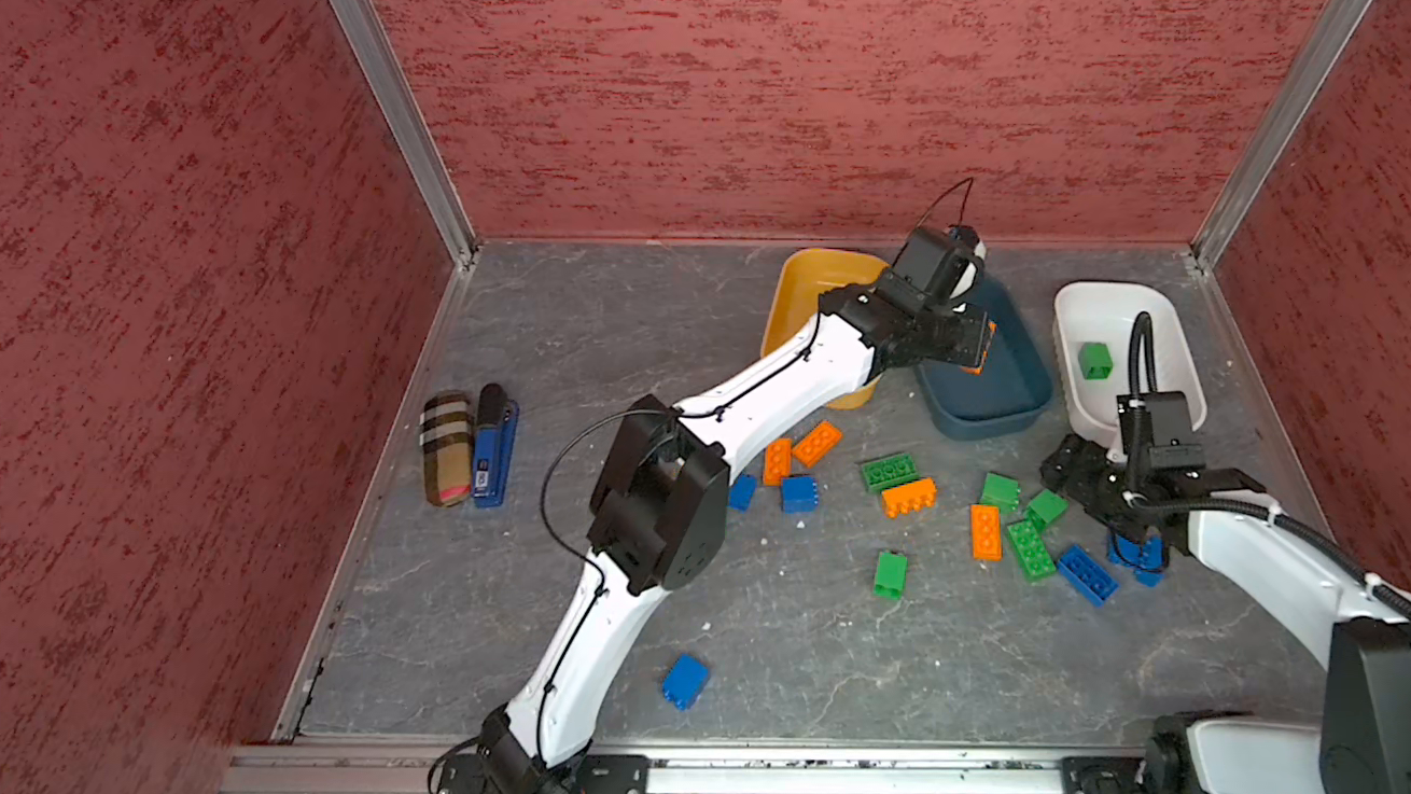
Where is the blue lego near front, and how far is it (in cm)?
(684, 678), 83.1 cm
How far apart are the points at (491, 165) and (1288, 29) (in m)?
1.10
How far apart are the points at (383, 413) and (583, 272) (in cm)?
33.9
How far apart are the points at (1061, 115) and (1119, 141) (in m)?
0.11
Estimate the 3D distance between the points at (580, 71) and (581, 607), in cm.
70.6
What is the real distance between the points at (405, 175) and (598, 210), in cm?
27.3
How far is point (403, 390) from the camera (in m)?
1.11
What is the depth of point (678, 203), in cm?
122.2
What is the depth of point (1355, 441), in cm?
95.3
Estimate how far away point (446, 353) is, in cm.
114.3
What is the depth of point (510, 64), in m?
1.02
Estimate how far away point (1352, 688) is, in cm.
45.1
